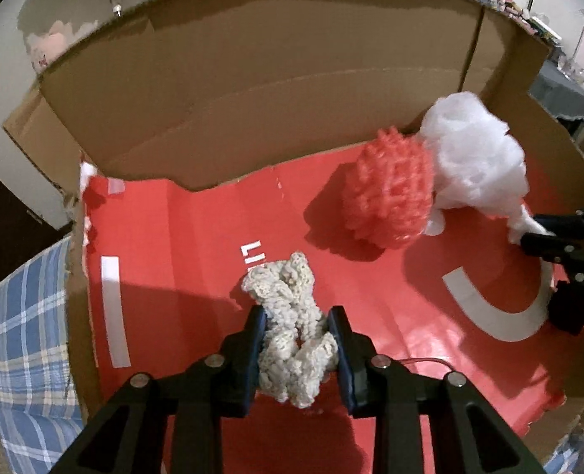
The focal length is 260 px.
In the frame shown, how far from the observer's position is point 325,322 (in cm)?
11.2

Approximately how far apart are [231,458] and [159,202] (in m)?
0.155

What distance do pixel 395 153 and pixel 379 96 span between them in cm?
6.9

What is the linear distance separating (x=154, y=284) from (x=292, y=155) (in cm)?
12.9

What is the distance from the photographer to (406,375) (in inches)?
2.63

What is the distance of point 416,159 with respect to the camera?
0.112m

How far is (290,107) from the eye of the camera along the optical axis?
146 mm

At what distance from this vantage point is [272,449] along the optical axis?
0.322ft

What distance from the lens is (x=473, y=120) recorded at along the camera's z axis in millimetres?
120

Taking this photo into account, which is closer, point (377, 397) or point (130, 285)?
point (377, 397)

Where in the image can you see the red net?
(392,193)

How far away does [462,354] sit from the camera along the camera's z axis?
116 millimetres

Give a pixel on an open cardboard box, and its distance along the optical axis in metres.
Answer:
[255, 84], 0.125 metres

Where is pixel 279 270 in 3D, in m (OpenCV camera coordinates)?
(-0.006, 0.016, 0.123)

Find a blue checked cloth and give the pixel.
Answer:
(25, 335)

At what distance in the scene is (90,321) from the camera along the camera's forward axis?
8.4 centimetres

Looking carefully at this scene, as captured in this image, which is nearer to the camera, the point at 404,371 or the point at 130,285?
the point at 404,371

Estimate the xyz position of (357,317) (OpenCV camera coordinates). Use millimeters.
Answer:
(36, 44, 134)

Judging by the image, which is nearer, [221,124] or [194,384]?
[194,384]

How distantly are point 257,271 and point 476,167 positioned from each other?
14.1 cm
